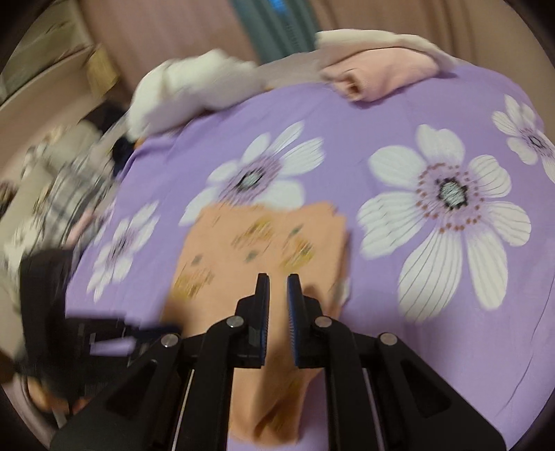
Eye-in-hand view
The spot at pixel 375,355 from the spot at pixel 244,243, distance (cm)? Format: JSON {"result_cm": 16.8}
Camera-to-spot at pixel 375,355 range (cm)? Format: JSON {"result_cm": 6.1}
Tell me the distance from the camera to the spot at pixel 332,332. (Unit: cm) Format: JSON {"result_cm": 6.9}
